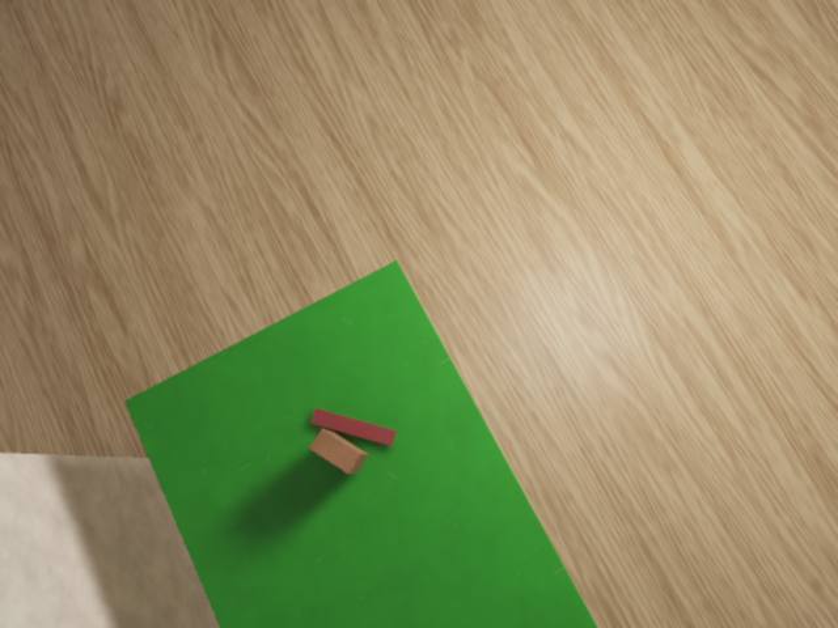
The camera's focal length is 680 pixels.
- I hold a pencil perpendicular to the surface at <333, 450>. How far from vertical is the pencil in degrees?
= 0
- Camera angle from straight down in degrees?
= 13
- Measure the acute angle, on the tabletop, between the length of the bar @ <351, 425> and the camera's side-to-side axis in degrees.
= 16
